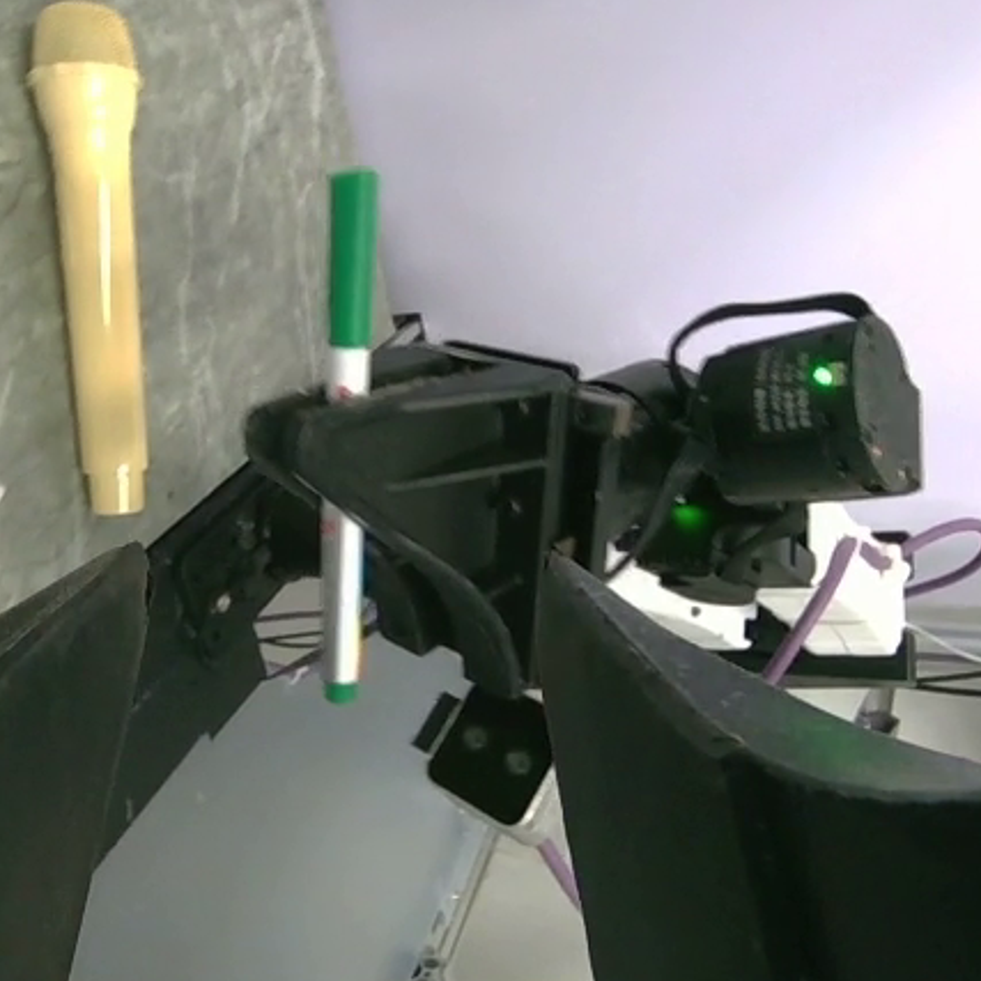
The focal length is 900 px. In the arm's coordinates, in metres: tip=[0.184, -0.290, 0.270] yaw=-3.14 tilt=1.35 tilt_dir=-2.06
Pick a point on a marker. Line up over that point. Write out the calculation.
Marker: at (354, 189)
Spot straight below the gripper: left of the picture
Offset right in the picture ~ 0.040 m
Offset up in the picture ~ 0.089 m
Picture right, in the arm's axes = (cos(yaw), sin(yaw)) = (cos(-3.14), sin(-3.14)) = (-1.000, -0.002)
Picture up, in the arm's axes = (-sin(yaw), cos(yaw)) = (0.002, -1.000)
Move = offset right * picture right + offset up * picture up = 0.040 * (-1.000, -0.002) + 0.089 * (0.002, -1.000) = (-0.040, -0.089) m
Target = tip + move = (0.184, -0.290) + (-0.040, -0.089) = (0.144, -0.379) m
Length of the move = sqrt((-0.040)**2 + (-0.089)**2) = 0.098 m
Lined up already (within 0.02 m)? 0.098 >= 0.02, so no
